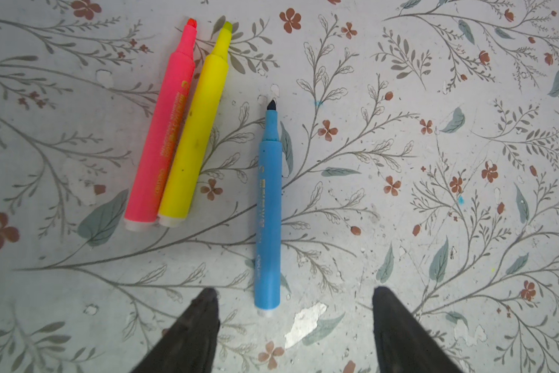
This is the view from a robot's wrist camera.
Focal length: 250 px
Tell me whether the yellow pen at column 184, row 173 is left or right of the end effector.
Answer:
Left.
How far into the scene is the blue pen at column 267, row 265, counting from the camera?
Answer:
Approximately 15.1 centimeters.
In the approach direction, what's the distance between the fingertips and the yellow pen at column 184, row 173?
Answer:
Approximately 6.5 centimeters.
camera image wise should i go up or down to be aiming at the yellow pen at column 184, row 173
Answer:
Up.
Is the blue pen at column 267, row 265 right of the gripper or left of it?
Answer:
Left.
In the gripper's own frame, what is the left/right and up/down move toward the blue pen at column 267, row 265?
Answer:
Left by 1.7 centimeters, down by 3.4 centimeters.
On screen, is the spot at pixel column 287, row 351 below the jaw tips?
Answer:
Yes.
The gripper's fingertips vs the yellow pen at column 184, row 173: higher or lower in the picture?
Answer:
Lower.
